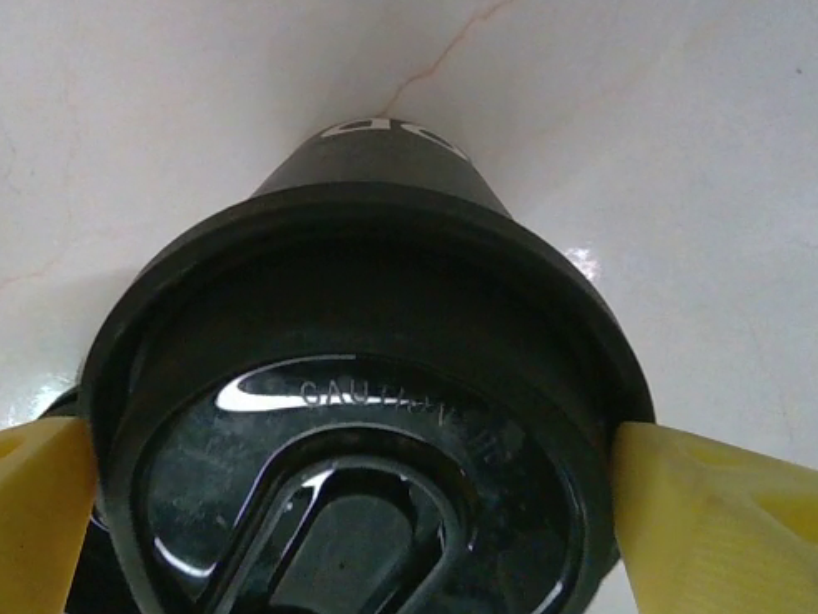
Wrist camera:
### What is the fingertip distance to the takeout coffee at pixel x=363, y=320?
32 millimeters.

